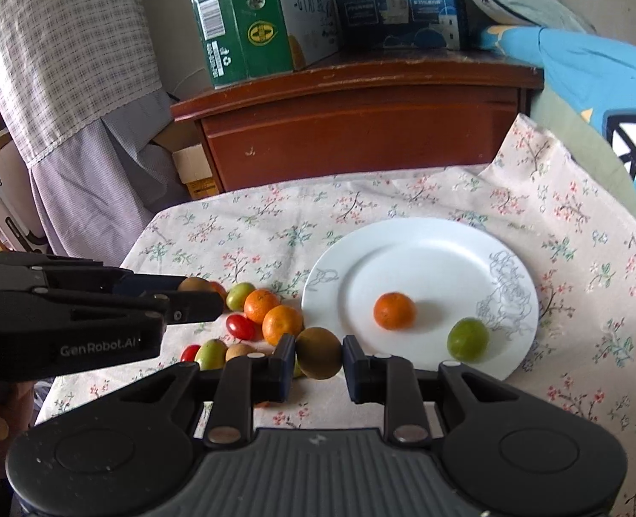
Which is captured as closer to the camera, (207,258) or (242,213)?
(207,258)

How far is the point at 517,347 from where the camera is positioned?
0.19 metres

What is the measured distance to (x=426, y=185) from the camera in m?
0.39

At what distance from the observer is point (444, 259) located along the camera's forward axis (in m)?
0.29

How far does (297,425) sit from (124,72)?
26.06 inches

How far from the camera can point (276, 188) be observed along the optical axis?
443mm

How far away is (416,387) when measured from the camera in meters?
0.08

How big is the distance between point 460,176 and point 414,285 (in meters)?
0.20

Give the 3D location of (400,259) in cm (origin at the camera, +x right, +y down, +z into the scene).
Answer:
(7.9, 0.1, 29.8)

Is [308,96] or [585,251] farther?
[308,96]

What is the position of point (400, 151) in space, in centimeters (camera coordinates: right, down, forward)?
(10.8, -14.1, 39.1)

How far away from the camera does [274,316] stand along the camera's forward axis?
0.24 m

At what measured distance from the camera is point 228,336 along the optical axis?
0.27m

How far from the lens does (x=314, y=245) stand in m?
0.35

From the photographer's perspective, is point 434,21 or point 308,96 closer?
point 308,96

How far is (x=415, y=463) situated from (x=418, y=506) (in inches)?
0.40

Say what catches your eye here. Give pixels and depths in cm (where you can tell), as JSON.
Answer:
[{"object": "green carton", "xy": [244, 28], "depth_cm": 29.0}, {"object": "dark wooden cabinet", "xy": [363, 122], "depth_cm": 37.0}, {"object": "green fruit", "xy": [468, 339], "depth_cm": 19.4}, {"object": "white plate", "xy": [419, 253], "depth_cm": 30.0}, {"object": "kiwi", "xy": [238, 351]}]

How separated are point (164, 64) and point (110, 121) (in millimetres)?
326
